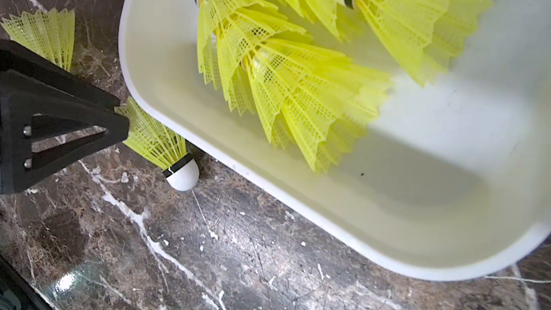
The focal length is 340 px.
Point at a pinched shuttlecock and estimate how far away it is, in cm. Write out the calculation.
Position in the image: (151, 140)
Edges: (116, 107), (197, 180)
Apparent size = √((197 - 116)² + (180 - 107)²) = 109 px
Real size ≈ 7.9 cm
Distance = focal length × real size / apparent size = 340 × 7.9 / 109 = 24.6 cm
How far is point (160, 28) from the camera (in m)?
0.239
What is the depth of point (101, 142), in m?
0.230
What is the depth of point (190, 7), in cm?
25.1
